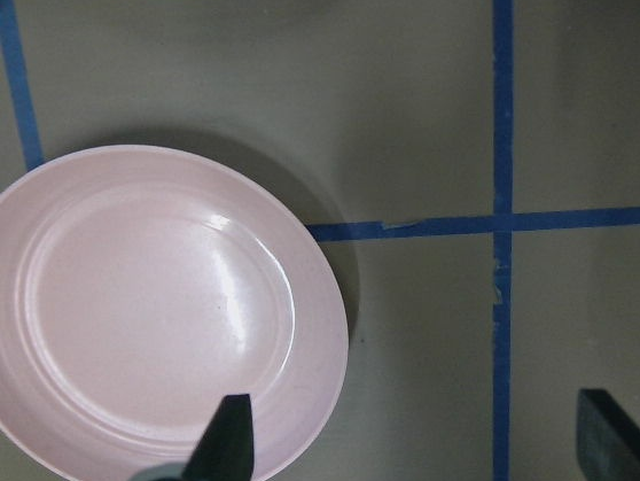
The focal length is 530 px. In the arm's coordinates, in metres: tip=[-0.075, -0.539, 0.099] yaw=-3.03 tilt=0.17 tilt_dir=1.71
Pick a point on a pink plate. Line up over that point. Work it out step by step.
Pink plate: at (161, 313)
Where the gripper would land: (393, 260)
Offset right in the image ~ -0.122 m
Offset up in the image ~ -0.028 m
Image right, in the arm's axes = (cos(yaw), sin(yaw)) = (cos(-3.03), sin(-3.03)) = (-0.994, -0.111)
Image up, in the arm's axes = (-sin(yaw), cos(yaw)) = (0.111, -0.994)
Move = offset right * image right + offset up * image up = -0.122 * (-0.994, -0.111) + (-0.028) * (0.111, -0.994) = (0.118, 0.041) m
New position = tip + move = (-0.075, -0.539) + (0.118, 0.041) = (0.043, -0.498) m
Distance to move = sqrt(0.118**2 + 0.041**2) = 0.125 m
Already lined up (within 0.02 m)? 0.125 >= 0.02, so no
